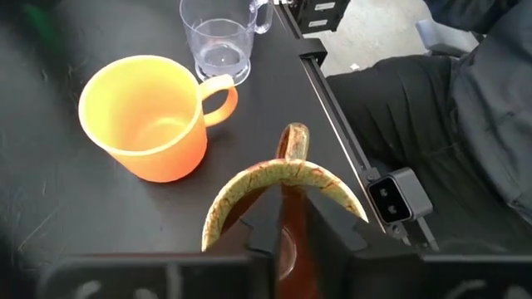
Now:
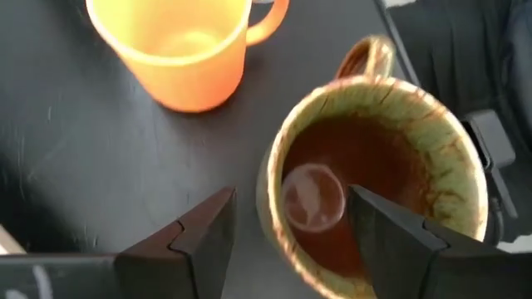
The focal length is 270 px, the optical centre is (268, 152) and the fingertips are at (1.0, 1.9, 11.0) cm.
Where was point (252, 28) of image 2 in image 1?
[209, 114]
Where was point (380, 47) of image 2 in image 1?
[296, 133]
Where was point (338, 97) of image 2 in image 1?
[261, 175]
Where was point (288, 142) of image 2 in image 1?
[221, 211]
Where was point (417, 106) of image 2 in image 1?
[321, 178]
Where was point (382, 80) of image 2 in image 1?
[292, 161]
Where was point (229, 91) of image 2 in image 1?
[198, 161]
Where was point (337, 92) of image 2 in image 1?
[258, 171]
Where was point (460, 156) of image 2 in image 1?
[356, 214]
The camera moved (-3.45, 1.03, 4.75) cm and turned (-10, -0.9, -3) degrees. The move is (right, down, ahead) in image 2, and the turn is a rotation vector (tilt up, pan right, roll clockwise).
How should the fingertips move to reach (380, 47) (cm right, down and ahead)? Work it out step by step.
In image 1: (296, 133)
Lens distortion: small
Without the rotation = (296, 133) rotated by (10, 0.9, 3) degrees = (303, 86)
Disparity in x = 303 - 380 = -77 px
Pixels from centre = 303 - 268 = 35 px
Depth = (focal length * move right - pixels from centre * move ahead) / disparity = (270 * (-3.45) - 35 * 4.75) / (-77) = (-931.5 - 166.25) / (-77) = -1097.75 / (-77) = 14.3 cm
Right of the camera = (x - centre x) * depth / focal length = (380 - 268) * 14.3 / 270 = 5.9 cm
Down from the camera = (y - centre y) * depth / focal length = (47 - 152) * 14.3 / 270 = -5.6 cm
From the fingertips = (right, down, depth) - fingertips = (5.9, -5.6, 14.3) - (1.0, 1.9, 11.0) = (4.9, -7.5, 3.3) cm
If I closed now, would that point be between the fingertips? no
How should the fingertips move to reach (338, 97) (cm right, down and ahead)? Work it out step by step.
In image 1: (261, 175)
Lens distortion: small
Without the rotation = (261, 175) rotated by (10, 0.9, 3) degrees = (265, 127)
Disparity in x = 265 - 338 = -73 px
Pixels from centre = 265 - 268 = -3 px
Depth = (focal length * move right - pixels from centre * move ahead) / disparity = (270 * (-3.45) - (-3) * 4.75) / (-73) = (-931.5 - (-14.25)) / (-73) = -917.25 / (-73) = 12.6 cm
Right of the camera = (x - centre x) * depth / focal length = (338 - 268) * 12.6 / 270 = 3.3 cm
Down from the camera = (y - centre y) * depth / focal length = (97 - 152) * 12.6 / 270 = -2.6 cm
From the fingertips = (right, down, depth) - fingertips = (3.3, -2.6, 12.6) - (1.0, 1.9, 11.0) = (2.3, -4.5, 1.6) cm
If I closed now, would that point be between the fingertips? no
